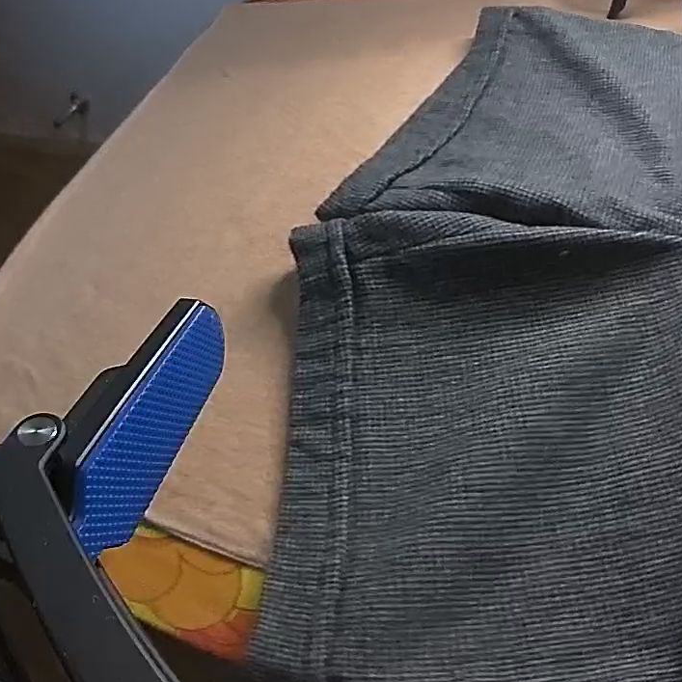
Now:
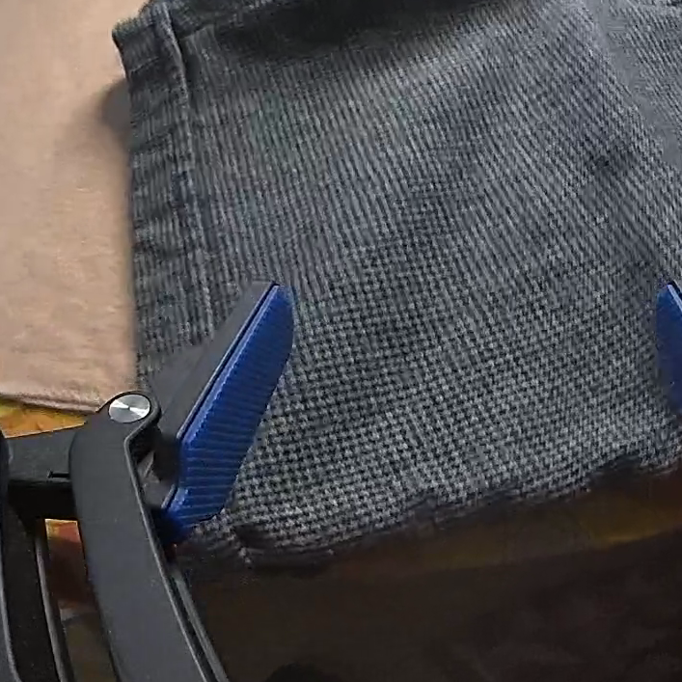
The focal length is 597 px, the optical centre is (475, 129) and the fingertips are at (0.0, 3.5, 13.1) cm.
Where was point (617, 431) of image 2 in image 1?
[634, 669]
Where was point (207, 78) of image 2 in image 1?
[372, 307]
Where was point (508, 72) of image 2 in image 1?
[637, 344]
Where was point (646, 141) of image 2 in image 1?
out of view
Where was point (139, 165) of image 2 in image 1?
[302, 371]
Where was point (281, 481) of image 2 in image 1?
[371, 654]
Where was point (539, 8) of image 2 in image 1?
[678, 279]
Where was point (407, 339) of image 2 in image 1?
[496, 568]
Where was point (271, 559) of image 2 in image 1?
out of view
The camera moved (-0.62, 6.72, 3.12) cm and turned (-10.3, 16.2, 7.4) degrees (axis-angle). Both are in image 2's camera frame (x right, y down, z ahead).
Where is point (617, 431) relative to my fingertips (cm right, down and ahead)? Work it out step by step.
In image 1: (634, 669)
Lens distortion: too large to triangulate
Estimated depth: about 14.5 cm
Right of the camera: about 3.9 cm
Down from the camera: about 8.3 cm
From the fingertips = (right, down, depth) - fingertips = (3.9, 8.3, 14.5) - (0.0, 3.5, 13.1) = (3.9, 4.8, 1.4) cm
Would the fingertips close on that exact spot? no
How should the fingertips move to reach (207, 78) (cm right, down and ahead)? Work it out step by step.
In image 1: (372, 307)
Lens distortion: too large to triangulate
Estimated depth: about 22.7 cm
Right of the camera: about -11.0 cm
Down from the camera: about -2.1 cm
From the fingertips = (right, down, depth) - fingertips = (-11.0, -2.1, 22.7) - (0.0, 3.5, 13.1) = (-11.0, -5.6, 9.6) cm
Would the fingertips close on that exact spot? no
